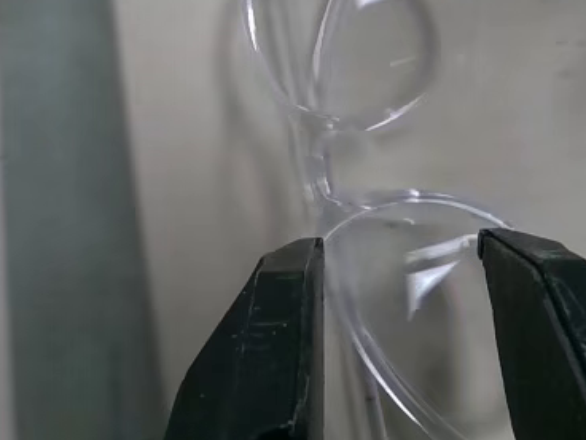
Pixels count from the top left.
* **deeper object, the spot at pixel (405, 412) vs the spot at pixel (209, 249):** the spot at pixel (209, 249)
* **depth of the spot at pixel (511, 88):** 0.13 metres
* **lens-to-spot at pixel (136, 381) distance:** 0.13 metres
* **measured depth of the spot at pixel (129, 179):** 0.14 metres
* **more distant of the spot at pixel (529, 184) / the spot at pixel (510, 380):** the spot at pixel (529, 184)
